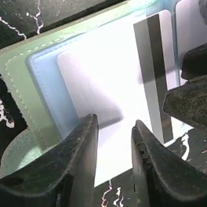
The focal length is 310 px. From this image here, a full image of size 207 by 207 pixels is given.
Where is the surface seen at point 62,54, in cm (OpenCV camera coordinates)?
(-1.7, -2.0, 12.6)

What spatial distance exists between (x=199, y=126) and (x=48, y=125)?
67 millimetres

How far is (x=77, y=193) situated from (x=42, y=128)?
0.063m

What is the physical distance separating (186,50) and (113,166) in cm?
7.9

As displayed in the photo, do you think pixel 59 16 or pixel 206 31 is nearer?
pixel 59 16

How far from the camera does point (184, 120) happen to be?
133 mm

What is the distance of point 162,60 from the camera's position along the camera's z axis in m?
0.147

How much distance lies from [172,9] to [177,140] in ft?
0.329

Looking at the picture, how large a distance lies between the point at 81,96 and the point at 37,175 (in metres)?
0.065

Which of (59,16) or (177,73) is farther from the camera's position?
(177,73)

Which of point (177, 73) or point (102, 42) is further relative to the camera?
point (177, 73)

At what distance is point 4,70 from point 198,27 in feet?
0.299

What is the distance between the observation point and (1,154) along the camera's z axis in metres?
0.145

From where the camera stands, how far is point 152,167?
8.6 cm

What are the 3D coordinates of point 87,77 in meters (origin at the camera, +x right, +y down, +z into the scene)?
(-0.007, -0.012, 0.136)

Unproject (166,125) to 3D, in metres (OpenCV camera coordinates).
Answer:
(0.036, 0.012, 0.176)

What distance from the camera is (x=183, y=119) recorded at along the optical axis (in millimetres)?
133

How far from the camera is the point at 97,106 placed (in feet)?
0.483

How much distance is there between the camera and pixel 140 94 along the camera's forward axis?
0.154 m

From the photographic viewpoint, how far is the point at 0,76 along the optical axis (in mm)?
123

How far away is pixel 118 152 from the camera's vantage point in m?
0.175
